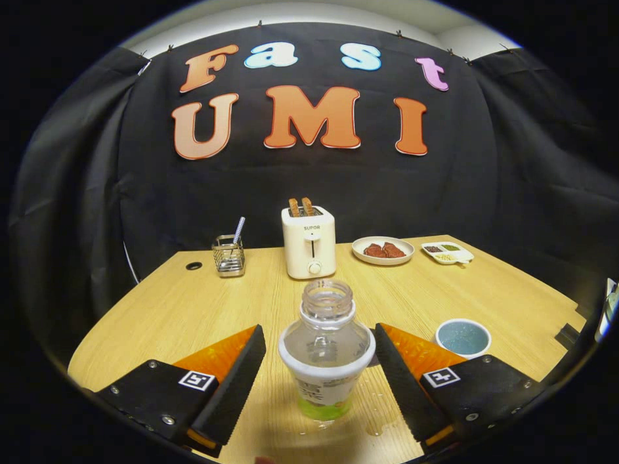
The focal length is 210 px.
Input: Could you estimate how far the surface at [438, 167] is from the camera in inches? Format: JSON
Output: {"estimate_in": 30.7}
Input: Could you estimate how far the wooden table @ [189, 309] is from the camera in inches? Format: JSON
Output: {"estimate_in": 14.1}
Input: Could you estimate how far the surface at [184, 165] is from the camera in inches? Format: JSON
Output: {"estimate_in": 26.3}
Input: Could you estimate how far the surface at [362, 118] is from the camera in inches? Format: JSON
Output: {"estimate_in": 27.1}
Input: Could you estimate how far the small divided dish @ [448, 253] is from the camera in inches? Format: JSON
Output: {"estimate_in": 22.6}
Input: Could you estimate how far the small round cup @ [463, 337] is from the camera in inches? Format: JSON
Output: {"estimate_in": 7.9}
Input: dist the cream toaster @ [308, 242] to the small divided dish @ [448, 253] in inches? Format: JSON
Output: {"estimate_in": 17.9}
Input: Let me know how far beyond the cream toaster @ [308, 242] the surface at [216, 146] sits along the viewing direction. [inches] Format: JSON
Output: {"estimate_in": 8.2}
